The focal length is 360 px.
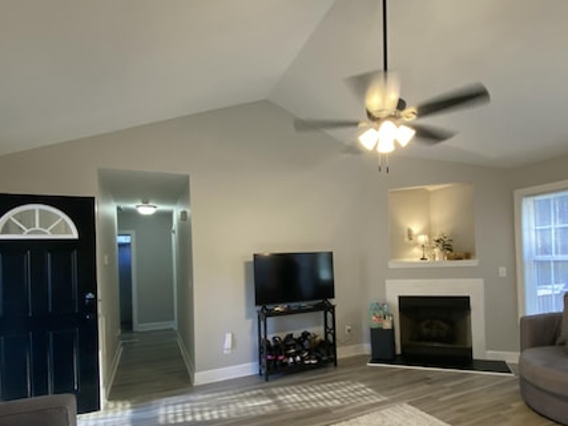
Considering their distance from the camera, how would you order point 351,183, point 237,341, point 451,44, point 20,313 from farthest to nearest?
point 351,183 > point 237,341 > point 20,313 > point 451,44

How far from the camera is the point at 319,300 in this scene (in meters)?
4.41

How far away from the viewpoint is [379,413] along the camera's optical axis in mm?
2849

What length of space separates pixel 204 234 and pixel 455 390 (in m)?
3.14

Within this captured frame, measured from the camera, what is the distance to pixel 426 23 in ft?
8.80

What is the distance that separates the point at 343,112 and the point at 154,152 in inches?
83.9

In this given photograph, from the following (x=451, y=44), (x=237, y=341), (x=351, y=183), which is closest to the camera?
(x=451, y=44)

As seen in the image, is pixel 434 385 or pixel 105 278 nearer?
pixel 434 385

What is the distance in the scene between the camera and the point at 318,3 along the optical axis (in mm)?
2825

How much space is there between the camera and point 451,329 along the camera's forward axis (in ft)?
14.8

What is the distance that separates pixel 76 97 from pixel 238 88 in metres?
1.57

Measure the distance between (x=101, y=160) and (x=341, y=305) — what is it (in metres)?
3.25

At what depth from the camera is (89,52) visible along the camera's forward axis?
248cm

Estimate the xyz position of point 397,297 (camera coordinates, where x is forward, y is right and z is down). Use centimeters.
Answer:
(470, 156, 117)

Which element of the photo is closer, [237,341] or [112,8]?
[112,8]

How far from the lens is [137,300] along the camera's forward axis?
773 centimetres

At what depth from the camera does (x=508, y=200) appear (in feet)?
14.1

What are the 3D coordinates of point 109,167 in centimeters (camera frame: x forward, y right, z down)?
(389, -174, -43)

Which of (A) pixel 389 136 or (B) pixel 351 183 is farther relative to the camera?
(B) pixel 351 183

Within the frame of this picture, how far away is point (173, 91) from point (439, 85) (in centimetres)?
237

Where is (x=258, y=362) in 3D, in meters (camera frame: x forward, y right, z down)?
(4.17, -0.29, 1.81)

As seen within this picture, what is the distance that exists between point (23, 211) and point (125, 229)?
4623 mm

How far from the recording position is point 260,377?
401 cm
